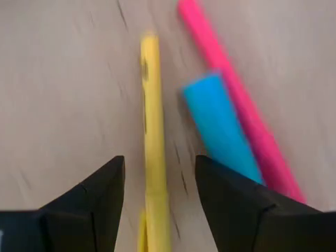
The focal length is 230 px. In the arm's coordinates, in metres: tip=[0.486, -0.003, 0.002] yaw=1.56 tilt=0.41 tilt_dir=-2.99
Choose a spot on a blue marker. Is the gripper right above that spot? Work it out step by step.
Blue marker: pixel (219, 119)
Where the gripper would land: (162, 167)
Error right in the picture: about 0.024 m
Error up in the picture: about 0.022 m
Picture right, in the arm's axes = (cos(yaw), sin(yaw)) = (cos(1.56), sin(1.56)) = (0.011, 1.000)
Picture up, in the arm's axes = (-sin(yaw), cos(yaw)) = (-1.000, 0.011)
Move = error right * picture right + error up * picture up = 0.024 * (0.011, 1.000) + 0.022 * (-1.000, 0.011) = (-0.022, 0.024) m
Goal = tip + move = (0.486, -0.003) + (-0.022, 0.024) = (0.464, 0.021) m
Distance to move = sqrt((-0.022)^2 + 0.024^2) = 0.033 m
Lined up (within 0.02 m)? 0.033 >= 0.02, so no
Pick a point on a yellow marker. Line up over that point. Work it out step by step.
Yellow marker: pixel (150, 146)
Where the gripper would land: (162, 167)
Error right in the picture: about -0.005 m
Error up in the picture: about 0.011 m
Picture right, in the arm's axes = (cos(yaw), sin(yaw)) = (cos(1.56), sin(1.56)) = (0.011, 1.000)
Picture up, in the arm's axes = (-sin(yaw), cos(yaw)) = (-1.000, 0.011)
Move = error right * picture right + error up * picture up = -0.005 * (0.011, 1.000) + 0.011 * (-1.000, 0.011) = (-0.011, -0.005) m
Goal = tip + move = (0.486, -0.003) + (-0.011, -0.005) = (0.475, -0.008) m
Distance to move = sqrt((-0.011)^2 + (-0.005)^2) = 0.012 m
Lined up before the move (within 0.02 m)? 0.012 < 0.02, so yes
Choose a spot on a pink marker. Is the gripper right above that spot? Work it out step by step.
Pink marker: pixel (244, 115)
Where the gripper would land: (162, 167)
Error right in the picture: about 0.039 m
Error up in the picture: about 0.025 m
Picture right, in the arm's axes = (cos(yaw), sin(yaw)) = (cos(1.56), sin(1.56)) = (0.011, 1.000)
Picture up, in the arm's axes = (-sin(yaw), cos(yaw)) = (-1.000, 0.011)
Move = error right * picture right + error up * picture up = 0.039 * (0.011, 1.000) + 0.025 * (-1.000, 0.011) = (-0.025, 0.039) m
Goal = tip + move = (0.486, -0.003) + (-0.025, 0.039) = (0.461, 0.036) m
Distance to move = sqrt((-0.025)^2 + 0.039^2) = 0.046 m
Lined up (within 0.02 m)? 0.046 >= 0.02, so no
